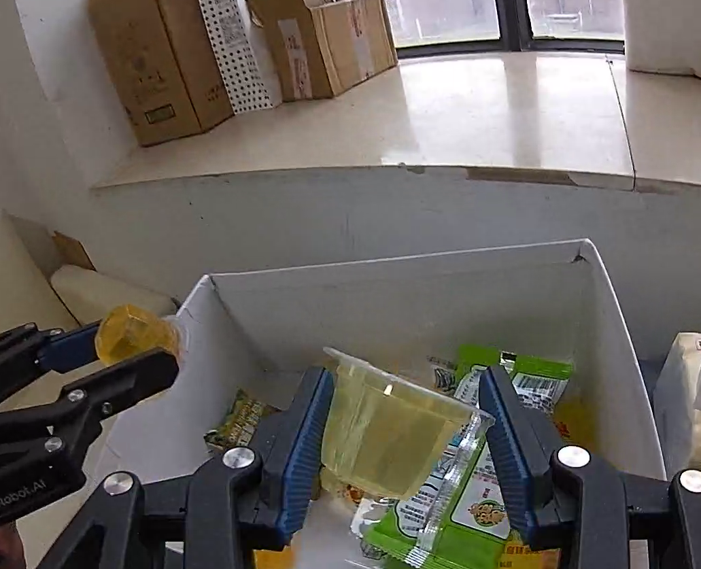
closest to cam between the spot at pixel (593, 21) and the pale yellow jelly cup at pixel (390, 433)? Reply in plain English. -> Out of the spot at pixel (593, 21) and the pale yellow jelly cup at pixel (390, 433), closest to the camera is the pale yellow jelly cup at pixel (390, 433).
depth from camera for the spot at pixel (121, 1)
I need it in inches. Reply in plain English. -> Relative to the camera, the spot at pixel (121, 1) sits at a depth of 22.2 inches.
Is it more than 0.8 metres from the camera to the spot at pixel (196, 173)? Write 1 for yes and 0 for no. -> 0
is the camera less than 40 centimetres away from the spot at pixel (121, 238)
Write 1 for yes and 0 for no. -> 0
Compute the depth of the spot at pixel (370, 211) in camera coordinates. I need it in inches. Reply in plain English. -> The z-distance from the camera to the spot at pixel (370, 211) is 16.2 inches.
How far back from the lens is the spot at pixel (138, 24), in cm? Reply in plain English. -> The spot at pixel (138, 24) is at a depth of 59.0 centimetres.
